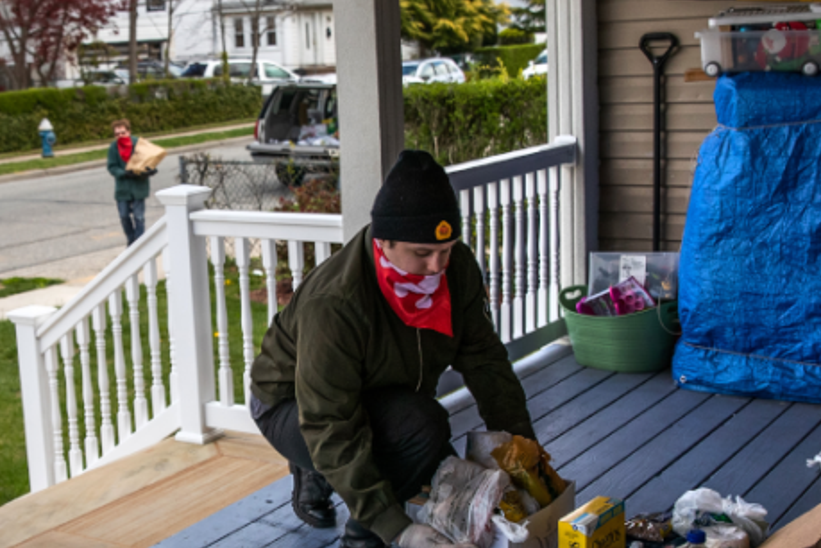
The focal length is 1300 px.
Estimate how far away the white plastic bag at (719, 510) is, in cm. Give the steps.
Opposite edges: (673, 508), (768, 524)
True size ~ 23.4 cm
Apparent size = sqrt((768 - 673)**2 + (524 - 508)**2) = 96 px
Depth = focal length * true size / apparent size = 1300 * 23.4 / 96 = 316.9 cm
